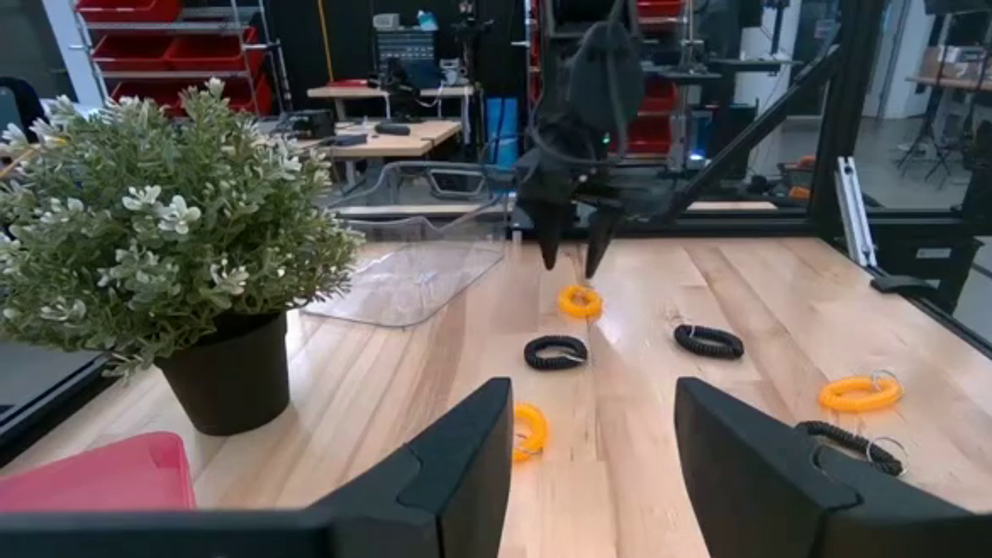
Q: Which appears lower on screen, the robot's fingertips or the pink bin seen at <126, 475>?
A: The pink bin seen at <126, 475> is lower in the photo.
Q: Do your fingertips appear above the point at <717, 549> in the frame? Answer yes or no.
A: Yes.
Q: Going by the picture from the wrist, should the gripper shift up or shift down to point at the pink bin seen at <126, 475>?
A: The gripper should go down.
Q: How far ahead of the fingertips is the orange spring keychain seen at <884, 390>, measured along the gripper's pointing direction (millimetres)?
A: About 273mm, forward only.
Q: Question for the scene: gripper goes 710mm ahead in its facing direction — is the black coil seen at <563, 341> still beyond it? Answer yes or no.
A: No.
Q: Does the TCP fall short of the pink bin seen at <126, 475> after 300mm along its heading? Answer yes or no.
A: No.
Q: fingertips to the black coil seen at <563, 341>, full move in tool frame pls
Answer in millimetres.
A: You'd move 3mm right, 137mm down and 352mm forward.
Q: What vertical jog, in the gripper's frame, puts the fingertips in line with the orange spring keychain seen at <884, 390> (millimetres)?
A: It's 144mm down.
